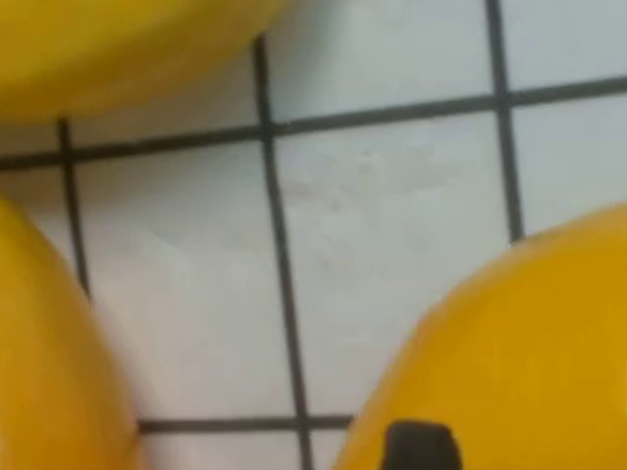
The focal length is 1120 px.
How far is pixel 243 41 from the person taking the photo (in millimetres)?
174

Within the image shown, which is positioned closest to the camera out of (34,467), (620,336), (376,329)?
(620,336)

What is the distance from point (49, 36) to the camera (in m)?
0.16

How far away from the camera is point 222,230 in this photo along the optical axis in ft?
0.64

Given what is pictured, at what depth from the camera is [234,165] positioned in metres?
0.19

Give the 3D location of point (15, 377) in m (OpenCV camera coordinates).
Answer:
(-0.044, 0.021, 0.167)

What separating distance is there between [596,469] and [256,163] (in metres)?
0.09

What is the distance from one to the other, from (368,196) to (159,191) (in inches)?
1.51

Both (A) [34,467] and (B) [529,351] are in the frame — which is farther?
(A) [34,467]

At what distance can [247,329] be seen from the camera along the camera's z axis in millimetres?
193

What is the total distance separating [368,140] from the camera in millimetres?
184

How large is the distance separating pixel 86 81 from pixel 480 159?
0.201 ft

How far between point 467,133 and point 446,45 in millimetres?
14

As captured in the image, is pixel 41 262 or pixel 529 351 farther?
pixel 41 262

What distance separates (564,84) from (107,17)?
68mm

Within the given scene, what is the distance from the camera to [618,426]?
0.392 ft

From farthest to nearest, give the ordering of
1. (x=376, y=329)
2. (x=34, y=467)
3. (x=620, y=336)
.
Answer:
(x=376, y=329)
(x=34, y=467)
(x=620, y=336)

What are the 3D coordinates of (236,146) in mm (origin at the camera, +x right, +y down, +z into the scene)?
(-13, -15, 193)

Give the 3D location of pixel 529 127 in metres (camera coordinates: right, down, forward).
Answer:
(0.033, -0.017, 0.174)

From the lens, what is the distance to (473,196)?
0.18m

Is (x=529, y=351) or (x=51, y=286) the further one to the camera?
(x=51, y=286)

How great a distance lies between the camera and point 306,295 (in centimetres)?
18.9

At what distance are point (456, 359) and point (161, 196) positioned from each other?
0.08 m
